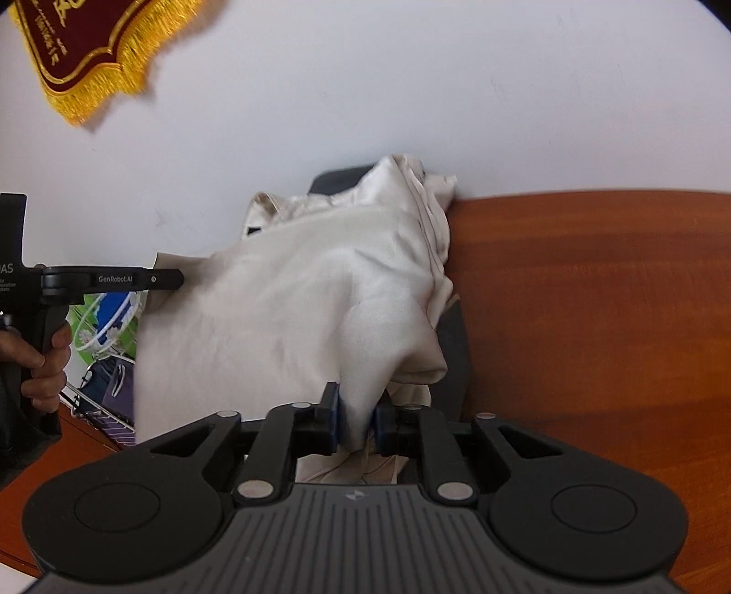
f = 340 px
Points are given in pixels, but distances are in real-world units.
Distance of the spot at pixel (478, 78) relative to the spot at pixel (166, 449)? Approximately 0.480 metres
If I'm looking through this camera, how far away is the spot at pixel (478, 78)? Approximately 0.346 metres
If I'm looking through this camera, how far away is the spot at pixel (209, 502)? Approximately 0.050 metres
What's the range from the camera to the spot at pixel (115, 326)? Approximately 0.832 metres
